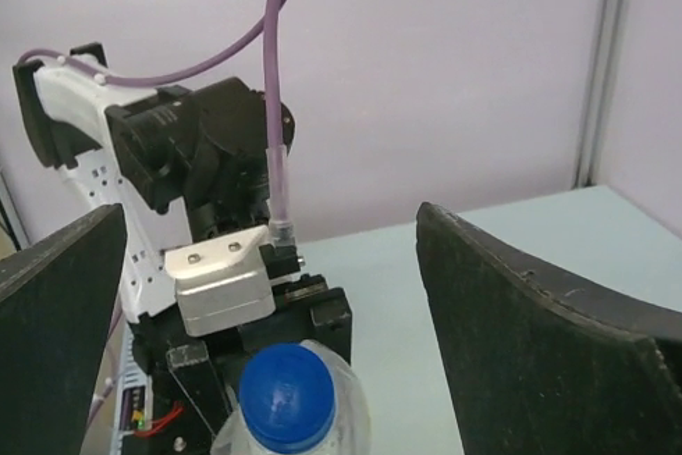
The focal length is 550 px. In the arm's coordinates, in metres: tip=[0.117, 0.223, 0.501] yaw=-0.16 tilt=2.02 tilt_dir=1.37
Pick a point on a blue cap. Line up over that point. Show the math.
Blue cap: pixel (287, 393)
Where the gripper would land: (288, 361)
Offset right in the image: about -0.001 m
Offset up in the image: about -0.009 m
Image right, in the arm's axes = (cos(yaw), sin(yaw)) = (cos(-0.16), sin(-0.16)) = (0.987, -0.159)
Image up, in the arm's axes = (-sin(yaw), cos(yaw)) = (0.159, 0.987)
Move = offset right * image right + offset up * image up = -0.001 * (0.987, -0.159) + (-0.009) * (0.159, 0.987) = (-0.002, -0.009) m
Goal = tip + move = (0.117, 0.223) + (-0.002, -0.009) = (0.115, 0.214) m
Length of the move = sqrt((-0.002)^2 + (-0.009)^2) = 0.009 m
Lined up already (within 0.02 m)? 0.009 < 0.02, so yes
